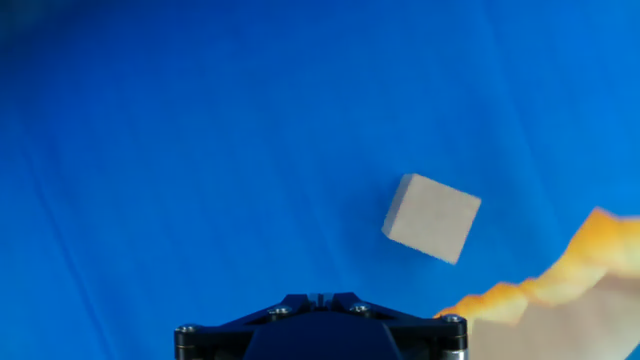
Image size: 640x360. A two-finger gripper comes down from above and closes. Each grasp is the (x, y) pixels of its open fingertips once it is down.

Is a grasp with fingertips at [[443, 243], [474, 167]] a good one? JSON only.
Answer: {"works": false, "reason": "finger_hits_object"}

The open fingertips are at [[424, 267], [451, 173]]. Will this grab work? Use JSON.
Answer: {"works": true}

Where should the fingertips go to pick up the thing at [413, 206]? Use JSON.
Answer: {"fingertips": [[385, 199], [471, 234]]}

